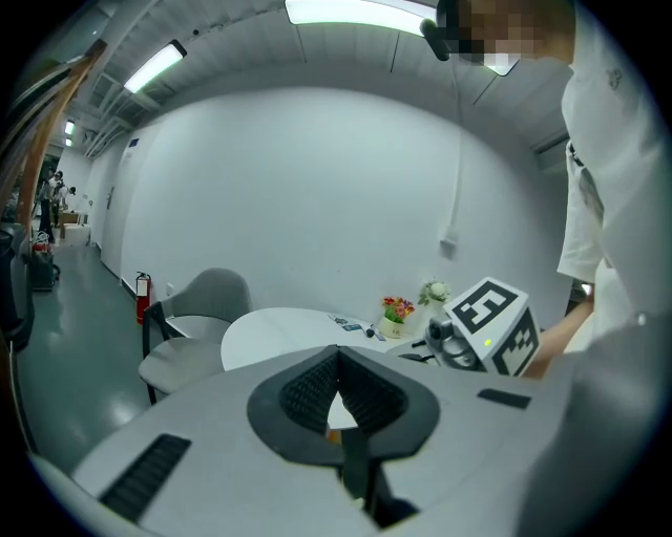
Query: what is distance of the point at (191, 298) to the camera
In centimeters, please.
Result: Roughly 65.0 cm from the viewpoint.
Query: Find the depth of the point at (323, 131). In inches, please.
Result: Estimated at 30.6 in.
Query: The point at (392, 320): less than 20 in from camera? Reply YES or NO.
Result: NO
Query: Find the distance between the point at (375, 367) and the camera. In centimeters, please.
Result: Roughly 7.6 cm from the viewpoint.
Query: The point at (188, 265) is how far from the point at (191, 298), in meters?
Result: About 0.420 m.
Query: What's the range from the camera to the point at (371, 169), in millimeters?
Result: It's roughly 778 mm from the lens.
